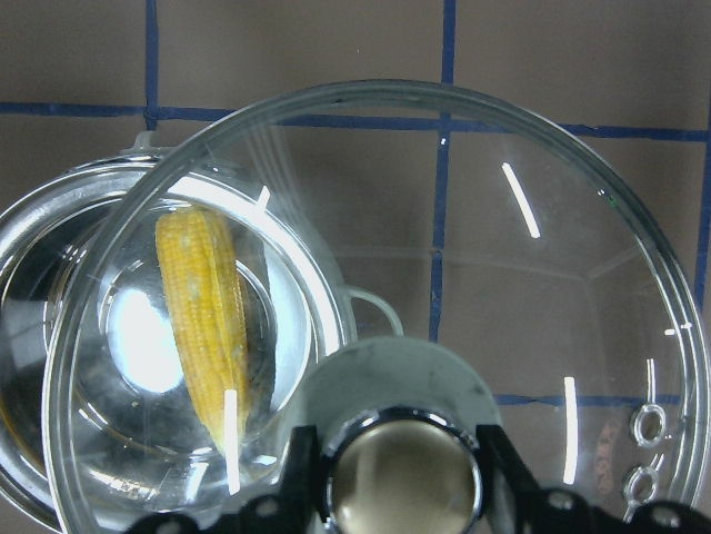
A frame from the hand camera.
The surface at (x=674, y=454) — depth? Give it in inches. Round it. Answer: 8
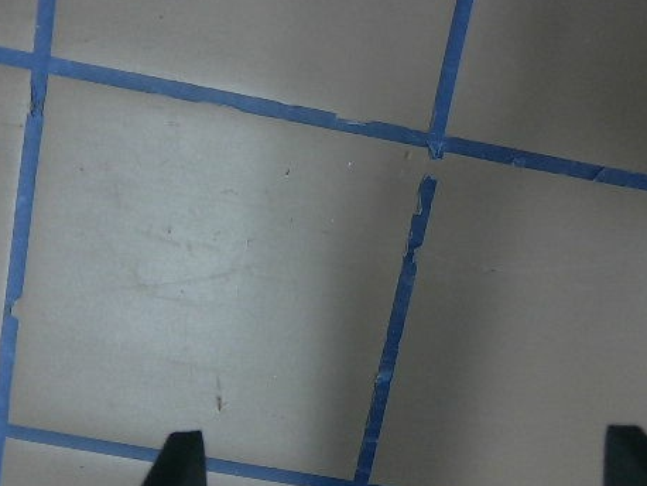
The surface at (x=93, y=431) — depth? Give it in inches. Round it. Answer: 17
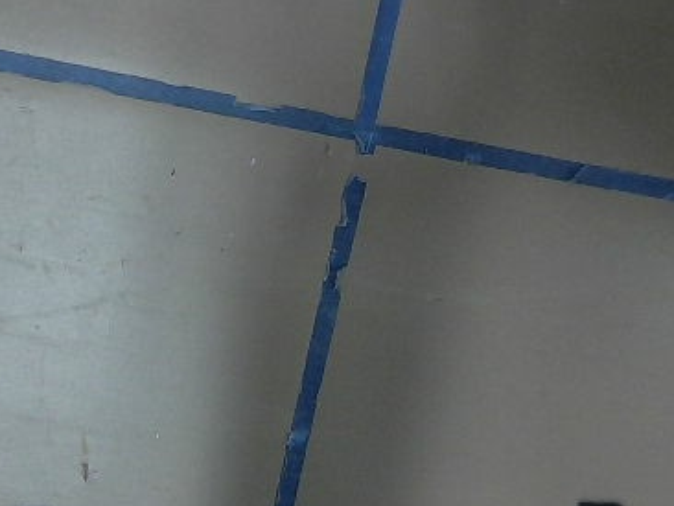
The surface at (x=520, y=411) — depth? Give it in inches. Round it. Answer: 17
